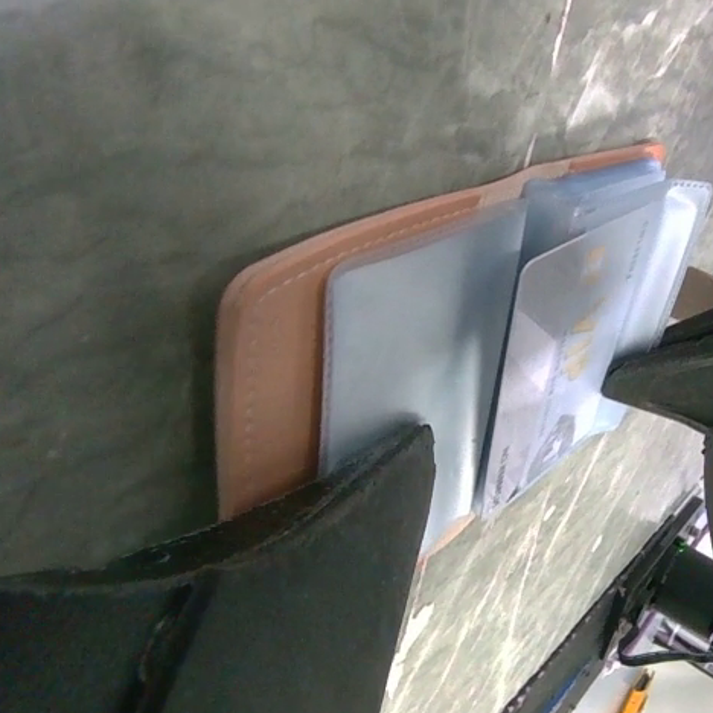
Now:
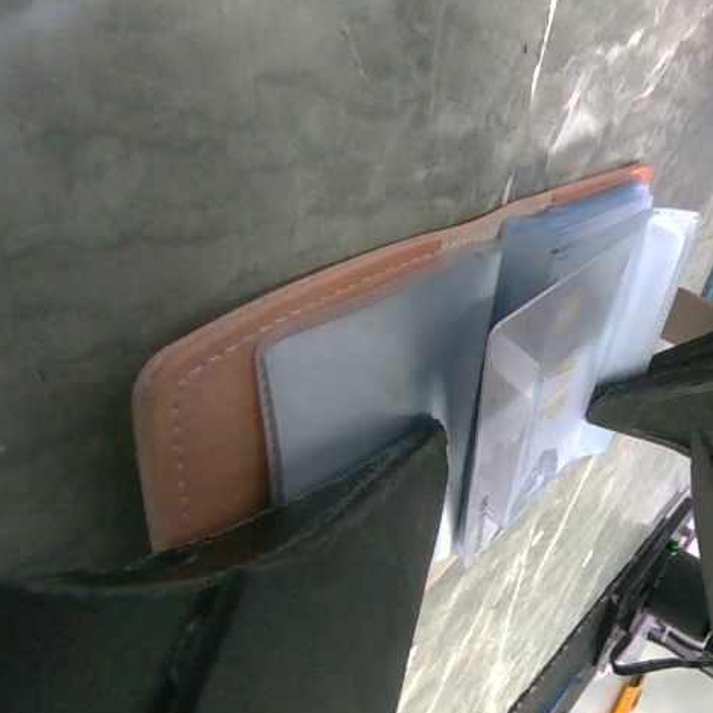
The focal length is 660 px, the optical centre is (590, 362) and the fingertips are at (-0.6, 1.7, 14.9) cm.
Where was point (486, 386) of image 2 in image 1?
[513, 335]
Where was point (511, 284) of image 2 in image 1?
[535, 239]
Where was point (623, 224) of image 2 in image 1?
[640, 192]
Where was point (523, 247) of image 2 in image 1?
[545, 205]
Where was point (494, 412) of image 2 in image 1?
[520, 359]
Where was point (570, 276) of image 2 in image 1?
[593, 231]
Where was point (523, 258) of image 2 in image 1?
[545, 214]
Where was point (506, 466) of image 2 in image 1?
[528, 419]
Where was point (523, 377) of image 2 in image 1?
[548, 327]
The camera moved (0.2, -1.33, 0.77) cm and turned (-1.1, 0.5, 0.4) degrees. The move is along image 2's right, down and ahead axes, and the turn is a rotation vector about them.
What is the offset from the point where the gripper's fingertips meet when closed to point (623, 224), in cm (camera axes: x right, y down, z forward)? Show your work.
In image 1: (640, 192)
Lens distortion: small
Without the rotation = (640, 192) rotated by (1.1, -0.5, -0.4) degrees = (633, 178)
Shift in y = 178 − 224 = -46 px
Pixels from centre = 178 − 362 = -184 px
Depth = (focal length × move down − pixels from centre × move ahead) ÷ shift = (660 × (-1.33) − (-184) × 0.77) ÷ (-46) = (-877.8 − (-141.68)) ÷ (-46) = -736.12 ÷ (-46) = 16.0 cm
Right of the camera = (x − centre x) × depth ÷ focal length = (623 − 590) × 16.0 ÷ 660 = 0.8 cm
Down from the camera = (y − centre y) × depth ÷ focal length = (224 − 362) × 16.0 ÷ 660 = -3.3 cm
Offset = (right, down, depth) − fingertips = (0.8, -3.3, 16.0) − (-0.6, 1.7, 14.9) = (1.4, -5.0, 1.1) cm
Would closing now pinch that exact spot? no
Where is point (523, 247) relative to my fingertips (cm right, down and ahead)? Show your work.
In image 1: (545, 205)
Lens distortion: small
Without the rotation = (545, 205) rotated by (1.1, -0.5, -0.4) degrees = (538, 192)
Shift in y = 192 − 247 = -55 px
Pixels from centre = 192 − 362 = -170 px
Depth = (focal length × move down − pixels from centre × move ahead) ÷ shift = (660 × (-1.33) − (-170) × 0.77) ÷ (-55) = (-877.8 − (-130.9)) ÷ (-55) = -746.9 ÷ (-55) = 13.6 cm
Right of the camera = (x − centre x) × depth ÷ focal length = (523 − 590) × 13.6 ÷ 660 = -1.4 cm
Down from the camera = (y − centre y) × depth ÷ focal length = (247 − 362) × 13.6 ÷ 660 = -2.4 cm
Offset = (right, down, depth) − fingertips = (-1.4, -2.4, 13.6) − (-0.6, 1.7, 14.9) = (-0.8, -4.1, -1.3) cm
Would closing now pinch that exact spot? no
